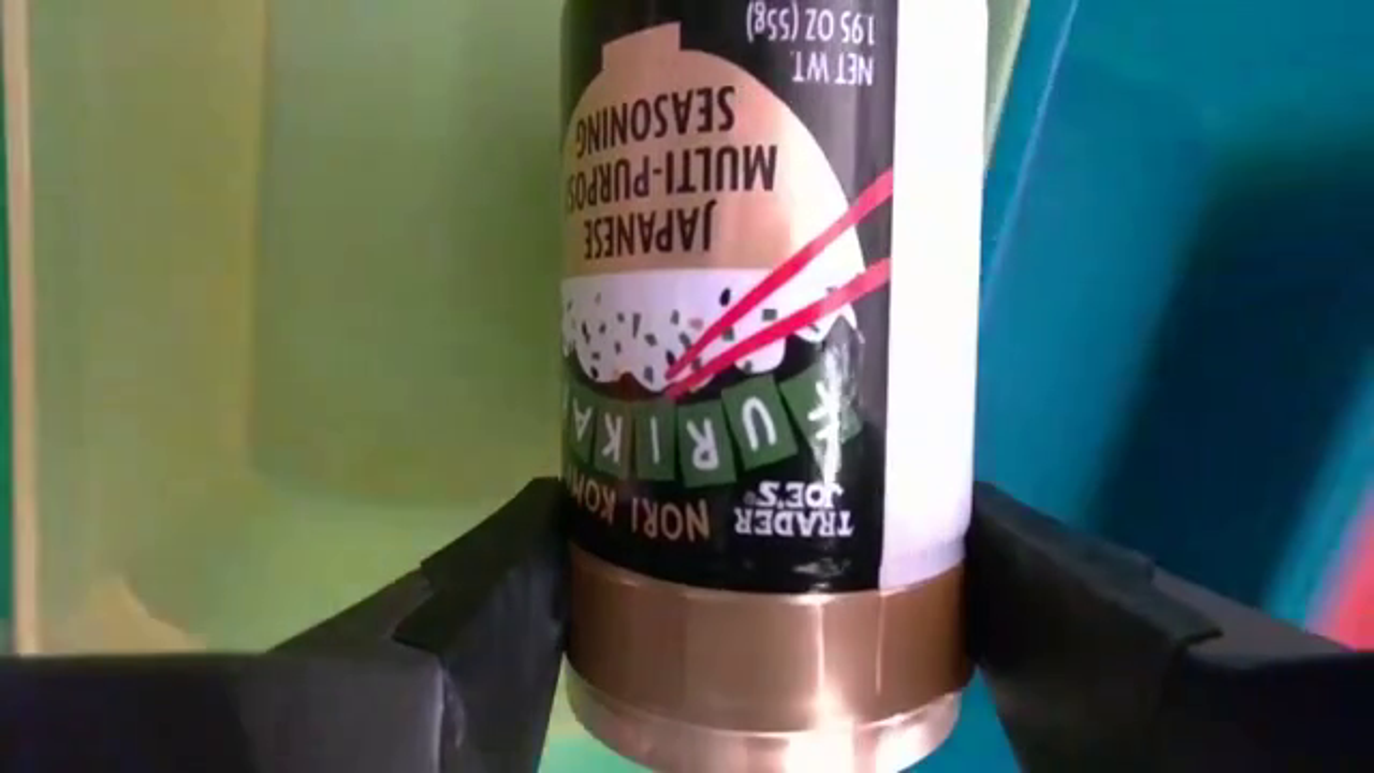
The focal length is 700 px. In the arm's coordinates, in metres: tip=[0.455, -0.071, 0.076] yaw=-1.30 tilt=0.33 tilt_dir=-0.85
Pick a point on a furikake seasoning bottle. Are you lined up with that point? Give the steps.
Furikake seasoning bottle: at (765, 280)
Where the gripper would land: (763, 509)
Error right in the picture ~ -0.010 m
Error up in the picture ~ 0.037 m
Picture right, in the arm's axes = (cos(yaw), sin(yaw)) = (cos(-1.30), sin(-1.30)) = (0.267, -0.964)
Picture up, in the arm's axes = (-sin(yaw), cos(yaw)) = (0.964, 0.267)
Move = error right * picture right + error up * picture up = -0.010 * (0.267, -0.964) + 0.037 * (0.964, 0.267) = (0.033, 0.020) m
New position = tip + move = (0.455, -0.071) + (0.033, 0.020) = (0.488, -0.051) m
Distance to move = sqrt(0.033**2 + 0.020**2) = 0.039 m
Lined up (within 0.02 m)? 0.039 >= 0.02, so no
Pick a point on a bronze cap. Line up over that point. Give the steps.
Bronze cap: at (750, 658)
Where the gripper would land: (763, 509)
Error right in the picture ~ -0.014 m
Error up in the picture ~ -0.004 m
Picture right, in the arm's axes = (cos(yaw), sin(yaw)) = (cos(-1.30), sin(-1.30)) = (0.267, -0.964)
Picture up, in the arm's axes = (-sin(yaw), cos(yaw)) = (0.964, 0.267)
Move = error right * picture right + error up * picture up = -0.014 * (0.267, -0.964) + (-0.004) * (0.964, 0.267) = (-0.008, 0.012) m
New position = tip + move = (0.455, -0.071) + (-0.008, 0.012) = (0.447, -0.059) m
Distance to move = sqrt((-0.008)**2 + 0.012**2) = 0.014 m
Already lined up (within 0.02 m)? 0.014 < 0.02, so yes
